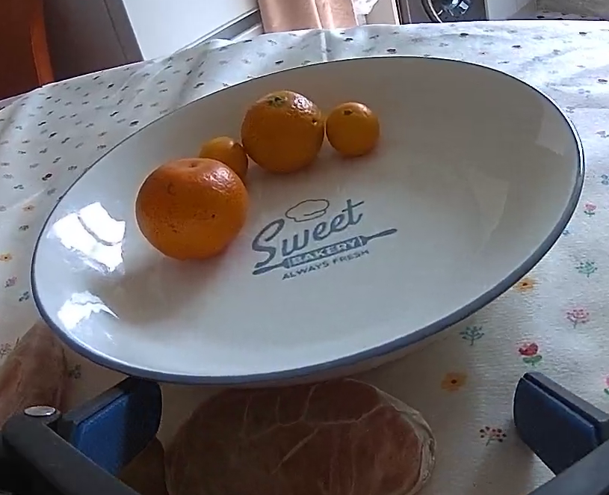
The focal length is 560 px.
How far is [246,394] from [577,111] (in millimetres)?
223

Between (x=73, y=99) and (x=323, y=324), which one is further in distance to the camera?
(x=73, y=99)

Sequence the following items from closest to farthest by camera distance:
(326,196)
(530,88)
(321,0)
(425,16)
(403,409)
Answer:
(403,409) < (530,88) < (326,196) < (321,0) < (425,16)

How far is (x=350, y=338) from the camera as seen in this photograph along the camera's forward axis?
17.3 centimetres

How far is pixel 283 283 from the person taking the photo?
202mm

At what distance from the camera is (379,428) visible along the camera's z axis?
0.453 feet

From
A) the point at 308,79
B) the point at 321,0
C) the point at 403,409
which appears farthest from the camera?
the point at 321,0

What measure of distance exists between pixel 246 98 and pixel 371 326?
15.4cm

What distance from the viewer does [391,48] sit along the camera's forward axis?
1.234 feet

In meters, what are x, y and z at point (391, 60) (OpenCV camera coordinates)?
(0.042, -0.093, 0.265)

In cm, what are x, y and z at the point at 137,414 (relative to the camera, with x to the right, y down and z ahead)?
(-3.7, 3.7, 11.6)

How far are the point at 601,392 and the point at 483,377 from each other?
37mm

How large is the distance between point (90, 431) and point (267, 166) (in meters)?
0.178

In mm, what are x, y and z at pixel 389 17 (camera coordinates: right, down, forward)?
(239, -659, 1492)

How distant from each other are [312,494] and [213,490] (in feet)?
0.090

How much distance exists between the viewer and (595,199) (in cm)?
20.8

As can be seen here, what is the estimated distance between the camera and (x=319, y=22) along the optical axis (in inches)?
46.85

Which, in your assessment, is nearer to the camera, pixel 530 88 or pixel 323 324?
pixel 323 324

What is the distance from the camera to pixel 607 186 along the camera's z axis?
0.694 feet

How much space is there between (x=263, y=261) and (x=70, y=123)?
0.955 ft

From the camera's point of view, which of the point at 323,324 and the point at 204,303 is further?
the point at 204,303

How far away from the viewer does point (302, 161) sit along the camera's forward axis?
25.4cm

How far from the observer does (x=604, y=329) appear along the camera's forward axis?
160mm
